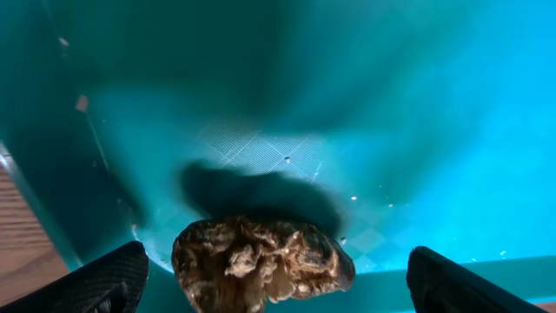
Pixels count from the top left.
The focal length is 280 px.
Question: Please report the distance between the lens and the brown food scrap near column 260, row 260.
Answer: About 3.4 inches from the camera.

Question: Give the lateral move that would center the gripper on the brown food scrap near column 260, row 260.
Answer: 0.2 inches to the left or so.

